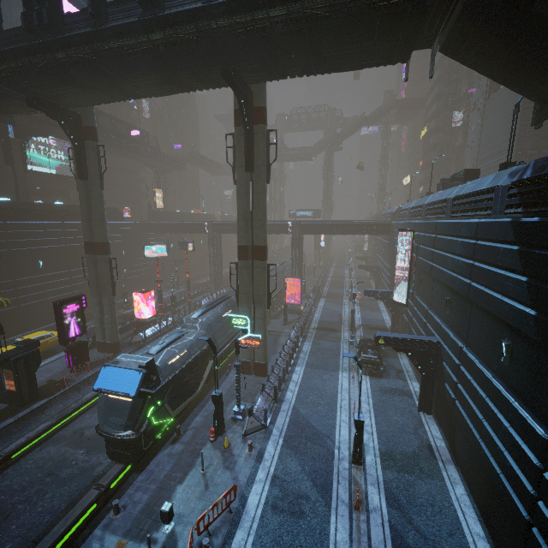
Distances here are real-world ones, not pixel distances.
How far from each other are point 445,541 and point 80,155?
3128 centimetres

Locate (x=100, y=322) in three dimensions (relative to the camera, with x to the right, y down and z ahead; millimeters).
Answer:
(-15524, 4331, 24531)

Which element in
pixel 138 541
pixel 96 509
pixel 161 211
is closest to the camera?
pixel 138 541

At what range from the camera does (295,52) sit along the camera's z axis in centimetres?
1375

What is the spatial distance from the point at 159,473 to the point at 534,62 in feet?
81.5

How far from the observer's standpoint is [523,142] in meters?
28.6

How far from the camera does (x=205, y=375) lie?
62.8 ft

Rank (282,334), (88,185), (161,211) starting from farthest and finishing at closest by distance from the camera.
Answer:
1. (161,211)
2. (282,334)
3. (88,185)

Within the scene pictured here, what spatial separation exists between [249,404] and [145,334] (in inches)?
615

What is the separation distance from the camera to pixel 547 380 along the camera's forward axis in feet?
26.1

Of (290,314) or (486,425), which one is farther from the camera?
(290,314)

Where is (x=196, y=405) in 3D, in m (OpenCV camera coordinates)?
(-5.44, 9.23, 19.25)

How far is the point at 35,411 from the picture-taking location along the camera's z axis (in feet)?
58.1

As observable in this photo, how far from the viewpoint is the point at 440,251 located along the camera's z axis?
1711 centimetres

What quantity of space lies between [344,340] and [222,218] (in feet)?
200

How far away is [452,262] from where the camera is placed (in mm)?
14883

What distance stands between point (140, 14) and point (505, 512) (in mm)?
24976

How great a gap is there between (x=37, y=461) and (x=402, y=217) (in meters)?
37.1

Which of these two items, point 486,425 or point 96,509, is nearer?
point 486,425

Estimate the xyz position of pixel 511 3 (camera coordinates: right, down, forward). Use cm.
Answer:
(856, -974, 988)

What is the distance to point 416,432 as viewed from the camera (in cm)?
1566

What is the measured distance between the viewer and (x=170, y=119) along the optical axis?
7006 centimetres

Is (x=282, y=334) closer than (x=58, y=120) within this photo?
No
